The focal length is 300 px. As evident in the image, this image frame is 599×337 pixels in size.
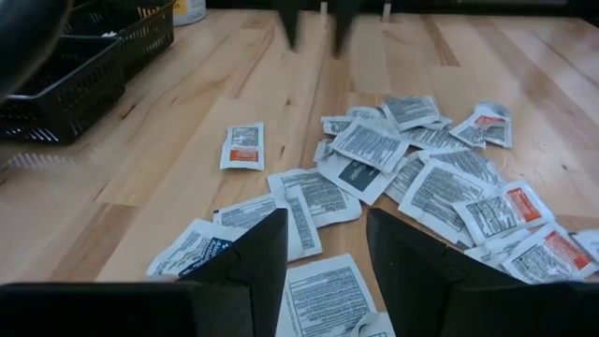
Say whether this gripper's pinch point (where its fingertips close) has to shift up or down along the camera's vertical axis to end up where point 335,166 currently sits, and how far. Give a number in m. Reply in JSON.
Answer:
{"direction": "up", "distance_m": 0.023}

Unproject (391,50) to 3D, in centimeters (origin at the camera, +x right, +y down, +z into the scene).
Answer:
(11.8, -15.9, 39.6)

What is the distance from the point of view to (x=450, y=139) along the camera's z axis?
0.24 metres

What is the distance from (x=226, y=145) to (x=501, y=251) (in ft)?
0.66

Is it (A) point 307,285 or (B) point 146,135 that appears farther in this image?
(B) point 146,135

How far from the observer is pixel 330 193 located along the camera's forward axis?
203mm

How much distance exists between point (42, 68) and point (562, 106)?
1.717ft

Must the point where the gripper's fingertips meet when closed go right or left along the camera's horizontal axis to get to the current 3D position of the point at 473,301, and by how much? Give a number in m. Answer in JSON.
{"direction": "right", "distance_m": 0.019}

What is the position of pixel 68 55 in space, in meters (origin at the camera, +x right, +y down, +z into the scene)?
(-0.231, -0.115, 0.298)

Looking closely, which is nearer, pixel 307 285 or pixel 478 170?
pixel 307 285

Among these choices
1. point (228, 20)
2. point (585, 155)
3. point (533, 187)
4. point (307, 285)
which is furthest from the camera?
point (228, 20)

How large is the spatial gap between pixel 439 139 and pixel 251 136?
0.15 m

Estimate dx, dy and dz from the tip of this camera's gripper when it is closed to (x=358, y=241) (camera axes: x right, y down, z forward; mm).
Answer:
(24, 23, 69)

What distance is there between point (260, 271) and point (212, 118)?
0.24 meters

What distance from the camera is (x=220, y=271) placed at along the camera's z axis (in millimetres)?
62

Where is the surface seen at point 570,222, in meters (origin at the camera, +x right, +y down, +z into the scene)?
(0.167, 0.032, 0.186)

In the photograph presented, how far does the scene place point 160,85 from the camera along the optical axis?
33.3cm

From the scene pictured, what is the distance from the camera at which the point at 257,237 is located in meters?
0.08

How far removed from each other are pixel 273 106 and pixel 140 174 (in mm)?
134

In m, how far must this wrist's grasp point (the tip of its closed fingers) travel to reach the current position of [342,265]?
0.07

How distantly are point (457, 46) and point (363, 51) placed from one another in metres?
0.13

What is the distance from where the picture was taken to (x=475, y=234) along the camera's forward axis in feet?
0.58

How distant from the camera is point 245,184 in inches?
8.50

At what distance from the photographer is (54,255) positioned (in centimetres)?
17.5

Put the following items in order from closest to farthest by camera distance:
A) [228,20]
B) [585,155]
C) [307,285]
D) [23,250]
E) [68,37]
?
[307,285], [23,250], [585,155], [68,37], [228,20]

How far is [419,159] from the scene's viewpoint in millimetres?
221
